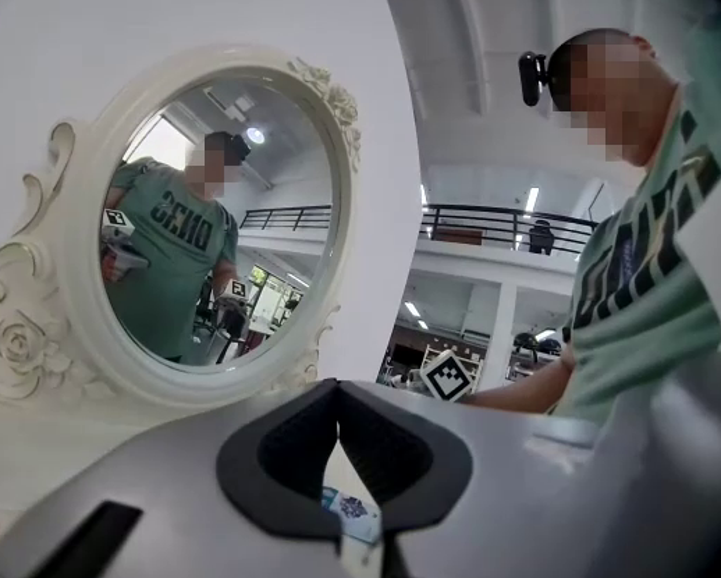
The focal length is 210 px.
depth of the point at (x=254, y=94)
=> 10.2 inches
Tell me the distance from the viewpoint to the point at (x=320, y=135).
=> 17.4 inches
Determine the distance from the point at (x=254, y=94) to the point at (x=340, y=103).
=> 8.0 inches
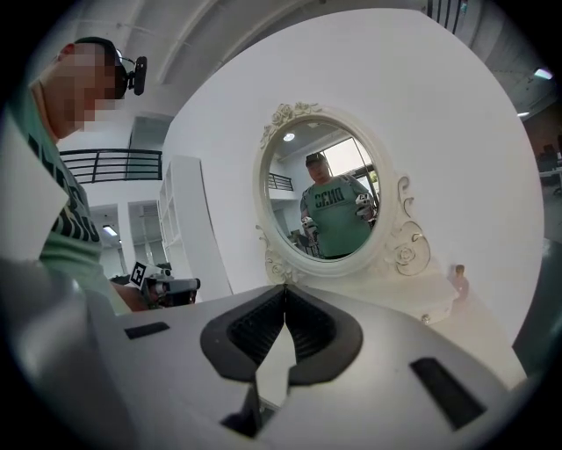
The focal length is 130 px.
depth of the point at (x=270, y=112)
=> 20.6 inches
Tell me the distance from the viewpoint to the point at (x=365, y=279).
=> 15.6 inches
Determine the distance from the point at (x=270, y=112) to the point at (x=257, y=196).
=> 16.2 inches
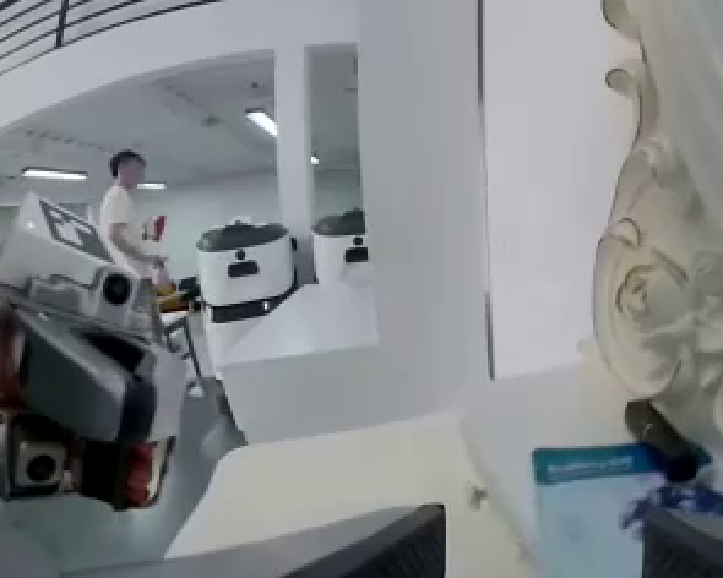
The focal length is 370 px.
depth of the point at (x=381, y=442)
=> 17.0 inches
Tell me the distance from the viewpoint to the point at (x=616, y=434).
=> 7.7 inches
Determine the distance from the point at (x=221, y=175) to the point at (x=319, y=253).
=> 116.8 inches
